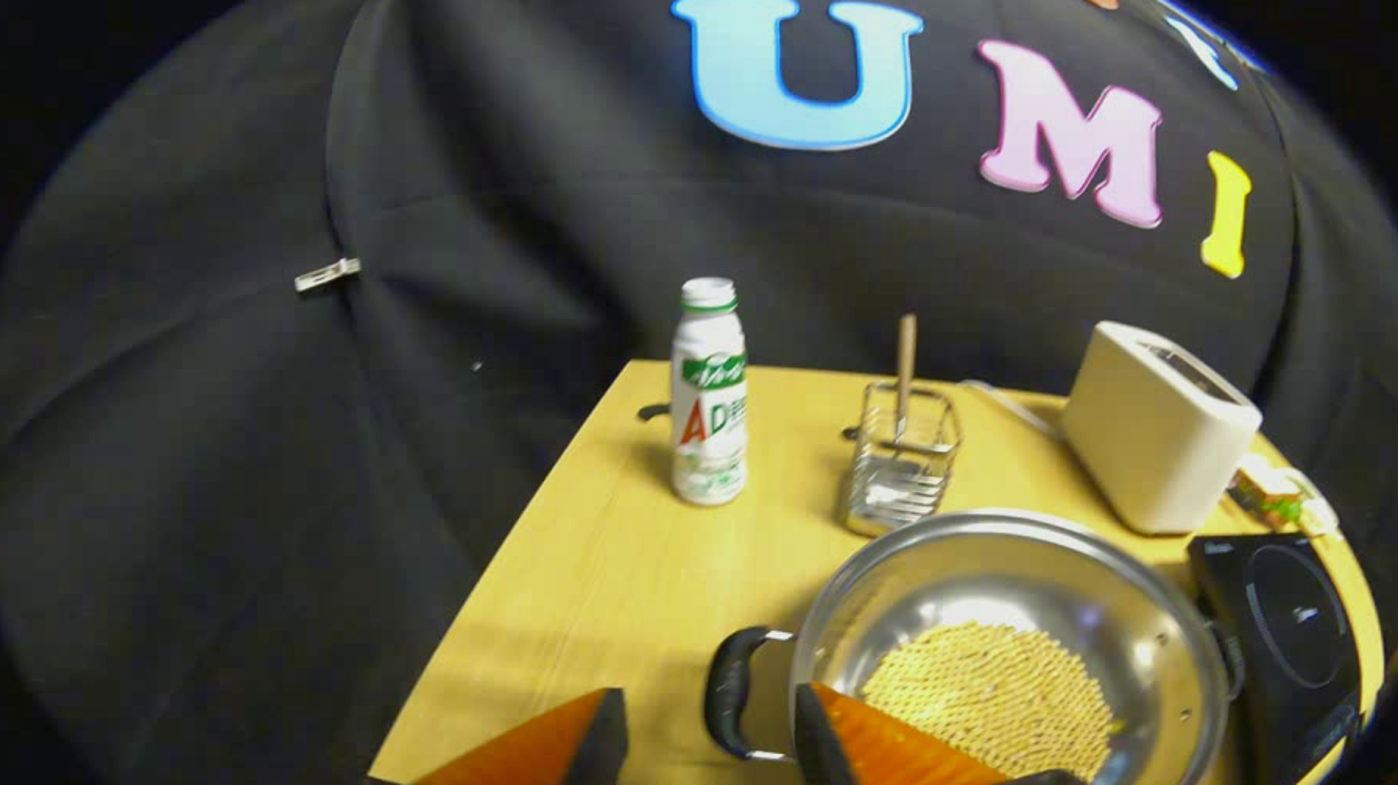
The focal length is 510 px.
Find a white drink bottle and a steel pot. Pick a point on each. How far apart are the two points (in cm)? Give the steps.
White drink bottle: pixel (708, 394), depth: about 34.1 cm
Steel pot: pixel (1034, 581), depth: about 27.7 cm
Offset in the image plane: about 25.8 cm
Depth offset = 34.1 - 27.7 = 6.4 cm
Distance = sqrt(offset in the image plane^2 + depth offset^2) = sqrt(25.8^2 + 6.4^2) = 26.6 cm
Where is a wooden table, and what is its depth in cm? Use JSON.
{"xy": [582, 597], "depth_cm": 31.4}
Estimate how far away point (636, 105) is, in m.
0.467
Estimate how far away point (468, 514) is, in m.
0.735
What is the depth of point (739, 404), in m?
0.357
